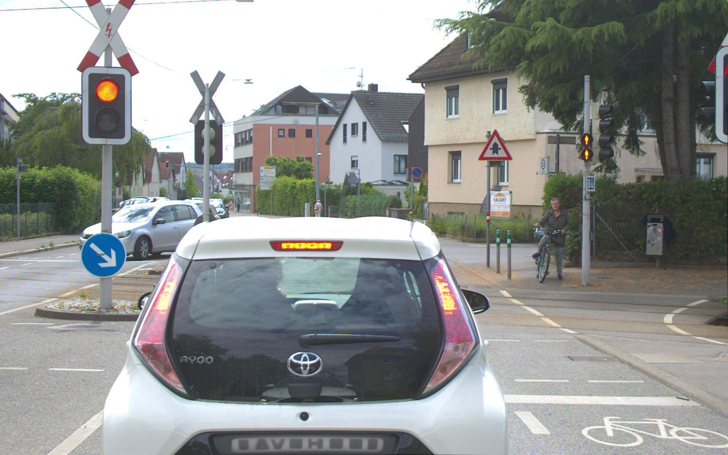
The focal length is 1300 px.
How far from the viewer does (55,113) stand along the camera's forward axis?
2973 inches

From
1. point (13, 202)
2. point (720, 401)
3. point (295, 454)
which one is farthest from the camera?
point (13, 202)

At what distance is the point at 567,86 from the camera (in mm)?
28924

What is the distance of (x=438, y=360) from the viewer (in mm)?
5073

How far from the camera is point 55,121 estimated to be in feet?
243

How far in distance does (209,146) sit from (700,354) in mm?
17567

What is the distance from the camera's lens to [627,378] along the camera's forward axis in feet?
40.6

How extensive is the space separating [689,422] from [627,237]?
19138 mm

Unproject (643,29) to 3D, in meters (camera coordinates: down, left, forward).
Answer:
(-3.86, -5.66, 26.07)

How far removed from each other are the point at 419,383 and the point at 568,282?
2119cm

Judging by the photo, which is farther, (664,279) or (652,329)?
(664,279)

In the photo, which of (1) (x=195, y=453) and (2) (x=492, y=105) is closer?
(1) (x=195, y=453)

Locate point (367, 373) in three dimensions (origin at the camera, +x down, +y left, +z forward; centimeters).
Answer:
(57, -2, 497)

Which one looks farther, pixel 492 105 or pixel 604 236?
pixel 492 105

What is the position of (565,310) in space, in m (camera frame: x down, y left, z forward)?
(1.40, -3.27, 20.78)

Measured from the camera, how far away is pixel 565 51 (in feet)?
83.1

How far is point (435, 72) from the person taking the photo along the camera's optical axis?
57627 mm

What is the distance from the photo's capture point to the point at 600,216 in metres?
29.1

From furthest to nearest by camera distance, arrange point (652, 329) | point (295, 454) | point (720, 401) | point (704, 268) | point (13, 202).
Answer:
point (13, 202) → point (704, 268) → point (652, 329) → point (720, 401) → point (295, 454)

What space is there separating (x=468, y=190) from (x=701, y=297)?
33.0 meters

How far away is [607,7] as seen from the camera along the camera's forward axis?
25.5m

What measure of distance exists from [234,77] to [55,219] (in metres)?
24.9

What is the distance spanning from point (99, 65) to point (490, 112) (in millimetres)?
38003
